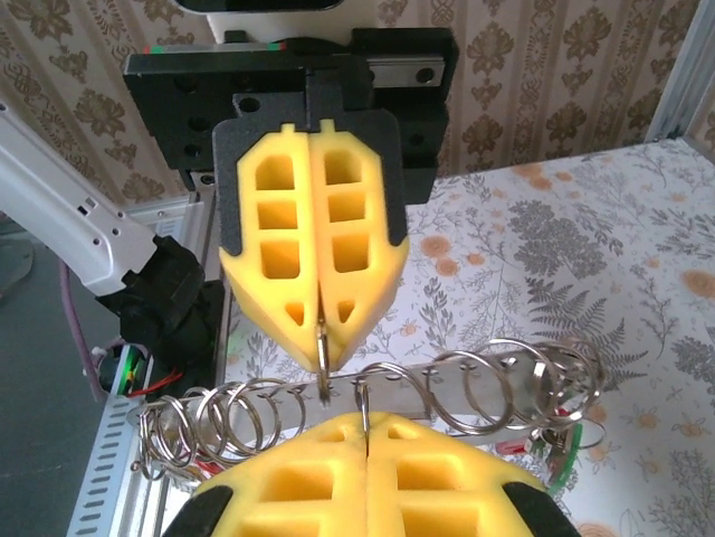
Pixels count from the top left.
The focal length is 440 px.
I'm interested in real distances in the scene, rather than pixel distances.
Measure the spot at <217, 224> to the spot at <546, 253>, straight line. A rough figure will do. 47 centimetres.
Measure the spot at <492, 270> to the spot at <565, 209>, straight line. A rough figure will do. 16 centimetres.
Measure the spot at <286, 305> to the spot at <240, 247>, straight line. A rough figure will do. 2 centimetres.
How far back from the lens is the spot at <565, 209>? A rough figure will do. 60 centimetres.
At what distance from the camera does the spot at <546, 253> appear? A rough figure will do. 55 centimetres.
In this image, which is closer: the spot at <15, 228> or the spot at <492, 270>? The spot at <492, 270>.
